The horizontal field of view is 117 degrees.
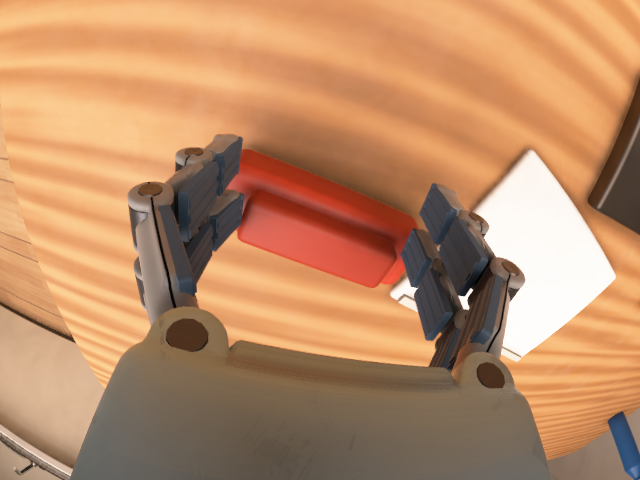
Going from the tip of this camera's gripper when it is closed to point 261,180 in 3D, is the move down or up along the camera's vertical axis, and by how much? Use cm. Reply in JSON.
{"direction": "up", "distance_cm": 1.9}

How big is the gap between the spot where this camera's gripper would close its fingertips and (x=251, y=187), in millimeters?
49

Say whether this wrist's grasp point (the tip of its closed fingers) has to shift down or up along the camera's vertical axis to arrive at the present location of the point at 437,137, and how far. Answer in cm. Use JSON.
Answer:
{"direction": "up", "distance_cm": 5.1}

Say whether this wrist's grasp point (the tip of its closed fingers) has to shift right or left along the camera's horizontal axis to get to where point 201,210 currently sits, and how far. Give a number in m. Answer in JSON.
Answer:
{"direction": "left", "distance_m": 0.047}

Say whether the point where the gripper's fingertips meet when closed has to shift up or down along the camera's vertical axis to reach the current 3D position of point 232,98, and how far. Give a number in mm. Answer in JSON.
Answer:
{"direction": "up", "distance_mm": 72}

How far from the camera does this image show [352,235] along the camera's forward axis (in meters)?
0.169

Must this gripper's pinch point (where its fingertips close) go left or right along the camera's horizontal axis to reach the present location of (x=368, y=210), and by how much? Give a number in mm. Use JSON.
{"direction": "right", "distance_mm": 24}

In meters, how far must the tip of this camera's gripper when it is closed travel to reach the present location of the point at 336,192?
0.039

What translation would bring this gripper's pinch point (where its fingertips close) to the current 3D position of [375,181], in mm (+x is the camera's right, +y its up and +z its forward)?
(32, 25, 52)

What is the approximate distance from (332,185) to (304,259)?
0.162 feet

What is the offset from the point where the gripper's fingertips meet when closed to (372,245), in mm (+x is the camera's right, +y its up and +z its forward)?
(24, -17, 22)

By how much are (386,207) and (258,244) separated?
85 mm

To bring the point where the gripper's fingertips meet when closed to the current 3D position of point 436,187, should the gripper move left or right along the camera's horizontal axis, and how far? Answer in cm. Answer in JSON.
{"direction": "right", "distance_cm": 5.3}

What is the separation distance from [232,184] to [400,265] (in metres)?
0.113

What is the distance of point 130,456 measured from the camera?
0.029m

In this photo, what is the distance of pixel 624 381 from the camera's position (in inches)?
16.62

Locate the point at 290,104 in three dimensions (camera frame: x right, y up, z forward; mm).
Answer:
(-18, 80, 174)

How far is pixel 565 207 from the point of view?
0.630 ft

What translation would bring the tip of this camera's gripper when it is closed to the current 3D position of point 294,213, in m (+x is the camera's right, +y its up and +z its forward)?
(-0.018, 0.000, 0.014)

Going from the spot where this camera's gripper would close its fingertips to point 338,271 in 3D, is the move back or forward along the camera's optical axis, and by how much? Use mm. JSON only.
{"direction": "forward", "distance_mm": 30}
